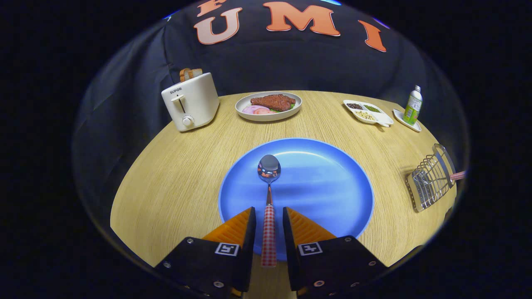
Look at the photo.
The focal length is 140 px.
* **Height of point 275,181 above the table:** 0 millimeters
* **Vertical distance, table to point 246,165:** 16 millimeters
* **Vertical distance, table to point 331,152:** 19 millimeters
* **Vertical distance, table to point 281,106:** 22 millimeters
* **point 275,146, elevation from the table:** 18 millimeters
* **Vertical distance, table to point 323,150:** 17 millimeters
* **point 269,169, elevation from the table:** 16 millimeters
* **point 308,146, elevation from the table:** 17 millimeters
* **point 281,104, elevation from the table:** 26 millimeters
